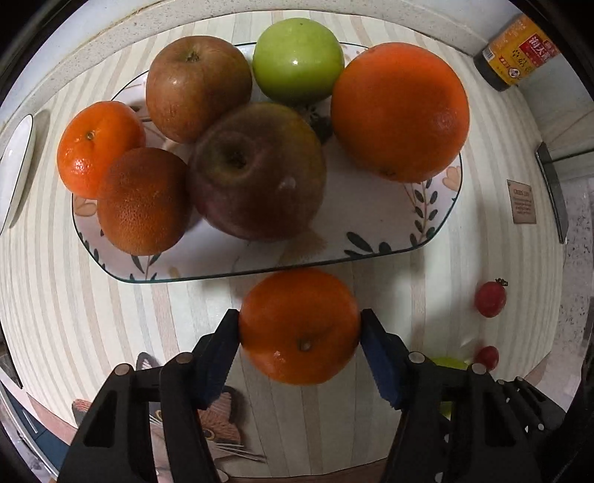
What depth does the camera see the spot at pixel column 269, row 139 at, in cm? 7 centimetres
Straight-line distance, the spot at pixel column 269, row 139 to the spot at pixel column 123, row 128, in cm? 9 centimetres
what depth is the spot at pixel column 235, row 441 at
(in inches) 5 inches
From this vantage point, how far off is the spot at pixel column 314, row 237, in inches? 5 inches
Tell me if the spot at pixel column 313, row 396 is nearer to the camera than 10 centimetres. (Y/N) N
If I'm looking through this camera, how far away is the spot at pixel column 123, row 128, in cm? 8 centimetres
